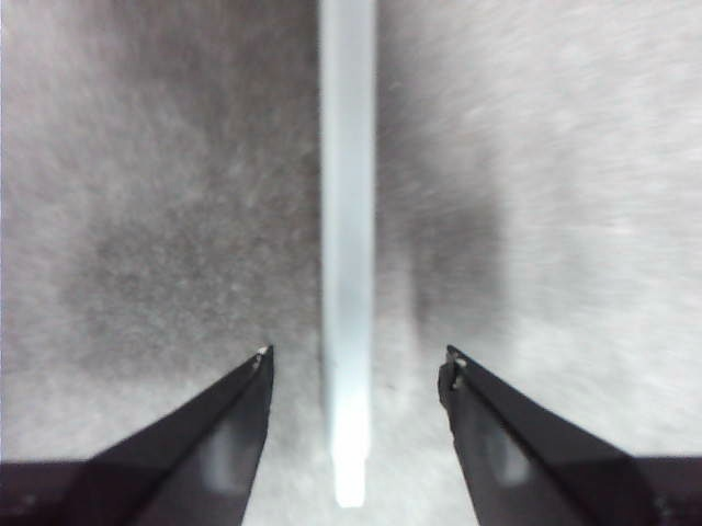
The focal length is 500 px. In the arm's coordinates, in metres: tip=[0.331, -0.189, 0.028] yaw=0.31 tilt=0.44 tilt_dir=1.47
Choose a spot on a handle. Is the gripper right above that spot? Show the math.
Handle: pixel (348, 275)
Spot straight below the gripper: (357, 362)
Gap right in the picture: about -0.003 m
Gap up in the picture: about 0.024 m
Picture right, in the arm's axes = (cos(yaw), sin(yaw)) = (cos(0.31), sin(0.31)) = (0.952, 0.305)
Picture up, in the arm's axes = (-sin(yaw), cos(yaw)) = (-0.305, 0.952)
Move = gap right * picture right + gap up * picture up = -0.003 * (0.952, 0.305) + 0.024 * (-0.305, 0.952) = (-0.010, 0.022) m
New position = tip + move = (0.331, -0.189) + (-0.010, 0.022) = (0.321, -0.167) m
Length of the move = sqrt((-0.010)^2 + 0.022^2) = 0.024 m
Lined up (within 0.02 m)? 0.024 >= 0.02, so no
